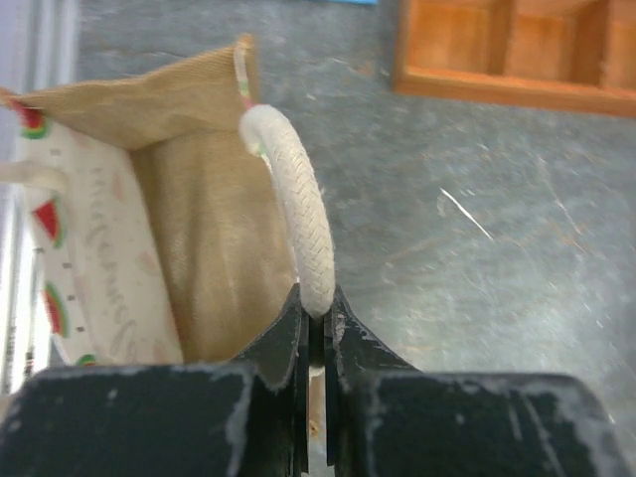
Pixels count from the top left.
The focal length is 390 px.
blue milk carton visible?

no

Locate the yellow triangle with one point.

not in the image

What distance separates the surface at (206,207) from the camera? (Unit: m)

0.331 m

